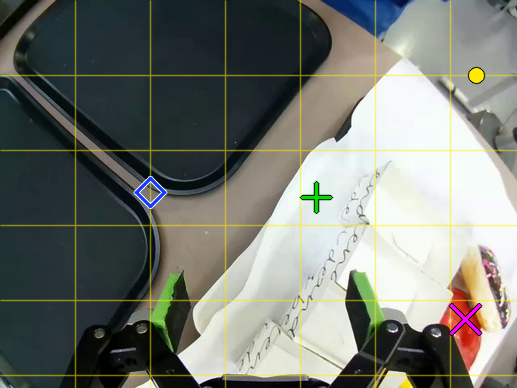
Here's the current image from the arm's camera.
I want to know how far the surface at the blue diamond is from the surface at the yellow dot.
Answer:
Approximately 162.6 centimeters.
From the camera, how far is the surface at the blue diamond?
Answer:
Approximately 22.1 centimeters.
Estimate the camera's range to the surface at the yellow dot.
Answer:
Approximately 108.9 centimeters.
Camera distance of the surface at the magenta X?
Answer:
Approximately 19.3 centimeters.
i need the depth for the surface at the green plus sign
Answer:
Approximately 22.0 centimeters.
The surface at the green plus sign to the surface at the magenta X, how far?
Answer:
Approximately 17.3 centimeters.
